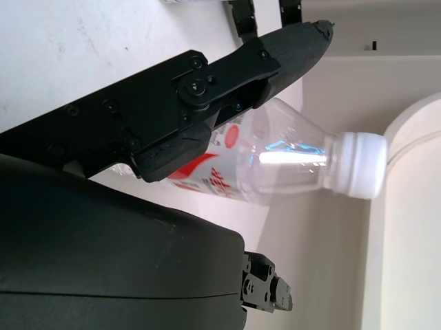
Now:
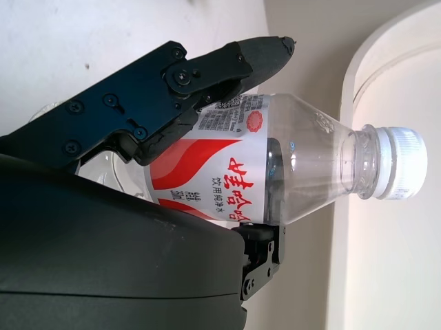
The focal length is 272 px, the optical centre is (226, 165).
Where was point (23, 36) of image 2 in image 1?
[67, 78]
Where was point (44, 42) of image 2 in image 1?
[89, 85]
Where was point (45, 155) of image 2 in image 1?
on the gripper
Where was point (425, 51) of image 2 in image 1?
out of view
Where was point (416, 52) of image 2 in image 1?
out of view
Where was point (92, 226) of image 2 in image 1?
on the gripper
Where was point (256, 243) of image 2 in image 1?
moved
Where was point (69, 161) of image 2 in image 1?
on the gripper
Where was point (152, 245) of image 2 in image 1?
on the gripper
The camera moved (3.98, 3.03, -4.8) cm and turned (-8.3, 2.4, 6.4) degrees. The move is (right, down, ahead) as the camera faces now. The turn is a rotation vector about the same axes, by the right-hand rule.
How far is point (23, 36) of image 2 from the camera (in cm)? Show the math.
Same point in image 1: (67, 78)
Lens distortion: small
With the camera's turn undone = (67, 78) rotated by (8.3, -2.4, -6.4) degrees = (30, 50)
Shift in y = 50 − 36 = 14 px
Pixels from centre = 50 − 165 = -115 px
Depth = (focal length × move down − pixels from centre × move ahead) ÷ shift = (272 × 3.03 − (-115) × (-4.8)) ÷ 14 = (824.16 − 552) ÷ 14 = 272.16 ÷ 14 = 19.4 cm
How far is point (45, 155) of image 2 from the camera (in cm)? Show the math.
Same point in image 1: it moves with the camera, so can't triangulate
Depth ≈ 6.5 cm
